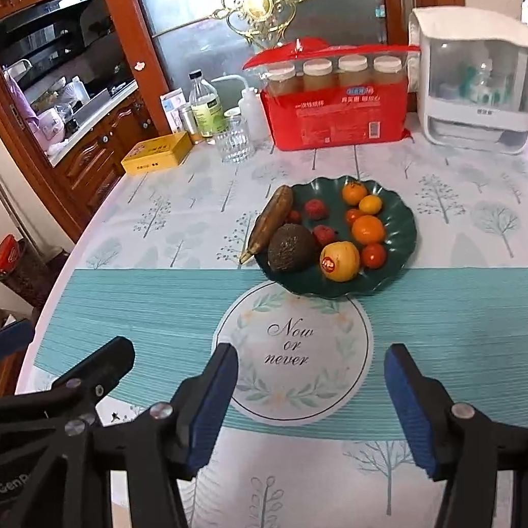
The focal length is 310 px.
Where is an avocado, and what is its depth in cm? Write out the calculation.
Location: (294, 247)
Endpoints: (268, 249), (317, 245)
Size in the image = √((317 − 268)² + (249 − 245)²) = 49 px
Real size ≈ 6.7 cm
Depth = focal length × real size / size in the image = 310 × 6.7 / 49 = 42.4 cm
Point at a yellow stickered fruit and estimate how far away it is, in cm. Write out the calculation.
Location: (339, 260)
Endpoints: (319, 261), (359, 261)
Size in the image = 359 − 319 = 40 px
Real size ≈ 5.0 cm
Depth = focal length × real size / size in the image = 310 × 5.0 / 40 = 38.8 cm
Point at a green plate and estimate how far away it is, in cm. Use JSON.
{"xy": [399, 219], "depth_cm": 45.5}
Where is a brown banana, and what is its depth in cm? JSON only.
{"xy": [271, 219], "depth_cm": 43.0}
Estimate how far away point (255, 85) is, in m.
0.69
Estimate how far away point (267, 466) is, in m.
0.29
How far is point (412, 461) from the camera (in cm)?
27.0
